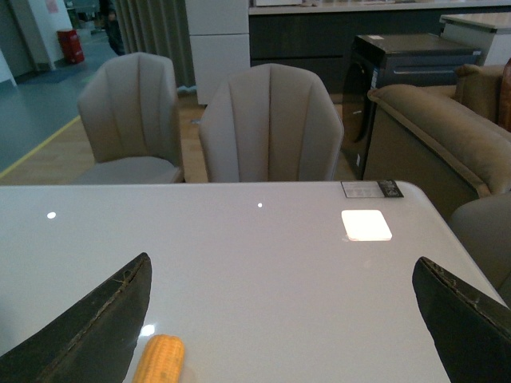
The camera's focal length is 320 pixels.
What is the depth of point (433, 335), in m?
0.092
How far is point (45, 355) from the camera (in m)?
0.061
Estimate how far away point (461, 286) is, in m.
0.083
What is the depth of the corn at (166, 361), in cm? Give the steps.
True size ≈ 5.1 cm
Opposite edges: (141, 357), (182, 364)
Size in the image = √((182 − 141)² + (364 − 357)²) = 42 px
Depth = focal length × true size ÷ size in the image = 320 × 5.1 ÷ 42 = 38.9 cm
